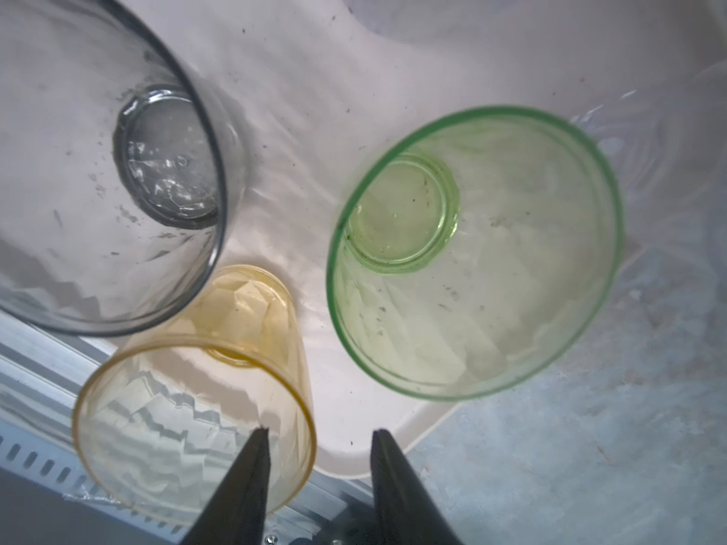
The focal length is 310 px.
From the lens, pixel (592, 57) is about 146 millimeters away.
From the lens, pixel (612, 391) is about 226 millimeters away.
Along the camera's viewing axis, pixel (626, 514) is 278 millimeters out.
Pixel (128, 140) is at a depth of 124 millimeters.
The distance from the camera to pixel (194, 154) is 131 millimeters.
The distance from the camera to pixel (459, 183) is 156 millimeters.
